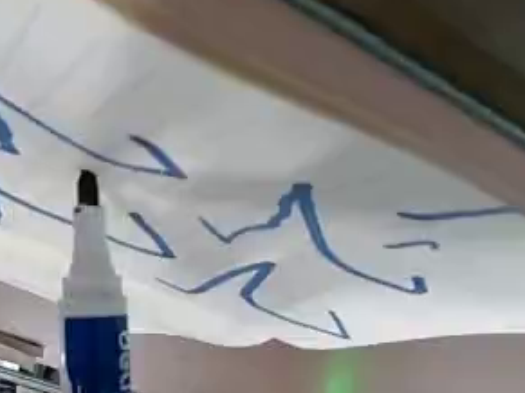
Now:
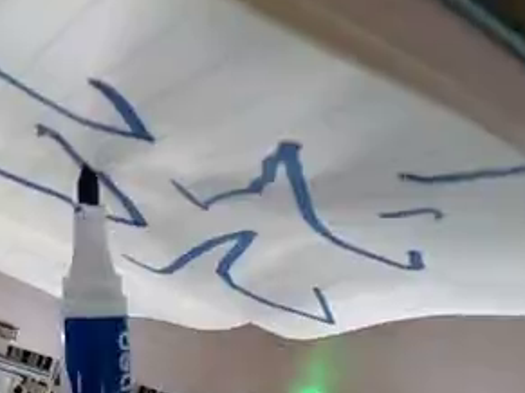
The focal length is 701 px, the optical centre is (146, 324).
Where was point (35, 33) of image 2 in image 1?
[86, 103]
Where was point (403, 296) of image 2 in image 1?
[409, 315]
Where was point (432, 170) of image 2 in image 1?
[424, 209]
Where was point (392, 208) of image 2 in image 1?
[394, 240]
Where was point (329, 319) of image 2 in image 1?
[344, 335]
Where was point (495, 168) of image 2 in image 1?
[476, 209]
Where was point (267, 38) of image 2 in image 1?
[281, 111]
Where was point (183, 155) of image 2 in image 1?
[209, 197]
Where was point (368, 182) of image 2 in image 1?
[371, 220]
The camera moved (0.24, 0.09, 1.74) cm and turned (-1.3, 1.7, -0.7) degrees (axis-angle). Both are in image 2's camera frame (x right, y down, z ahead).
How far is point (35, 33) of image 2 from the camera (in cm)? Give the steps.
Same point in image 1: (86, 103)
Lens distortion: small
Corrected for the turn = (86, 103) rotated by (1.3, -1.7, 0.7) degrees = (67, 84)
Parallax in y = 84 - 33 = 51 px
Pixels from centre = 84 - 324 = -240 px
Depth = (focal length * move down - pixels from centre * move ahead) / parallax = (701 * 0.09 - (-240) * 1.74) / 51 = (63.09 - (-417.6)) / 51 = 480.69 / 51 = 9.4 cm
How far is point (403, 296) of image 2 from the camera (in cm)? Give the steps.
Same point in image 1: (409, 315)
Lens distortion: small
Corrected for the turn = (409, 315) rotated by (1.3, -1.7, 0.7) degrees = (386, 302)
Parallax in x = 386 - 403 = -17 px
Pixels from centre = 386 - 146 = 240 px
Depth = (focal length * move right - pixels from centre * move ahead) / parallax = (701 * 0.24 - 240 * 1.74) / (-17) = (168.24 - 417.6) / (-17) = -249.36 / (-17) = 14.7 cm
